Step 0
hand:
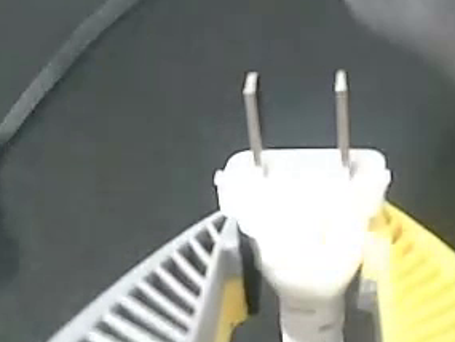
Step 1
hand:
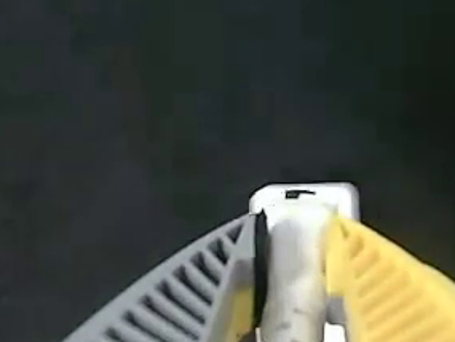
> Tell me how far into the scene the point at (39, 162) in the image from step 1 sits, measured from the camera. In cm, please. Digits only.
24.5
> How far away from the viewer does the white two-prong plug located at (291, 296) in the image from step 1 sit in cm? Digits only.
12.0
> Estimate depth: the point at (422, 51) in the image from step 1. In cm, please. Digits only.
22.8
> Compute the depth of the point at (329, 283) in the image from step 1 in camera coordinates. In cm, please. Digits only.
11.5
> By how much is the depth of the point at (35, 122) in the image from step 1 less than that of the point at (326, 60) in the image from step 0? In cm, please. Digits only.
3.8
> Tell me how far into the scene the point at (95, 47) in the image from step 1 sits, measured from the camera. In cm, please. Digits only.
24.7
